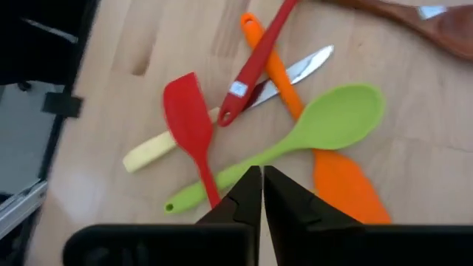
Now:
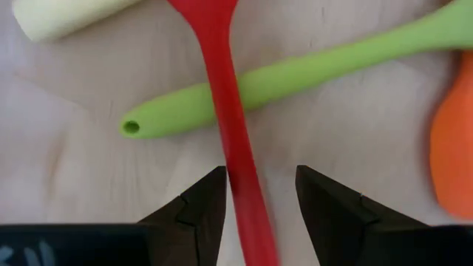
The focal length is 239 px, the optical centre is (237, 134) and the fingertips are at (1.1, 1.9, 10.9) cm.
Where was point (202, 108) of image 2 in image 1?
[201, 193]
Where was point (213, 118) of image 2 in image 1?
[206, 196]
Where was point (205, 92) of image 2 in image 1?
[201, 184]
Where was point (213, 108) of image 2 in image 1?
[205, 191]
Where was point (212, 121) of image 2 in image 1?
[205, 198]
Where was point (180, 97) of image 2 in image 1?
[191, 188]
